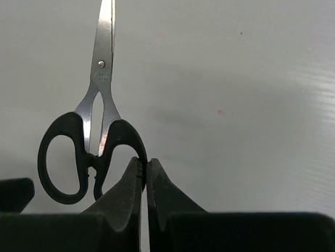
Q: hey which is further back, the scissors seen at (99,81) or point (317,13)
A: Point (317,13)
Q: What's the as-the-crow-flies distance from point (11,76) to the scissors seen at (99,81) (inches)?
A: 13.9 in
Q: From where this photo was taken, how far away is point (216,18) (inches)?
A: 11.3 in
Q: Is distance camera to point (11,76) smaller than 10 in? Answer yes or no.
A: No
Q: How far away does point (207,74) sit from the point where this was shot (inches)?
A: 11.6 in
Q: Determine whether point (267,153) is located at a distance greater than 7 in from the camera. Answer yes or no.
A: Yes
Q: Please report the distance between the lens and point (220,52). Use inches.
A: 11.4 in
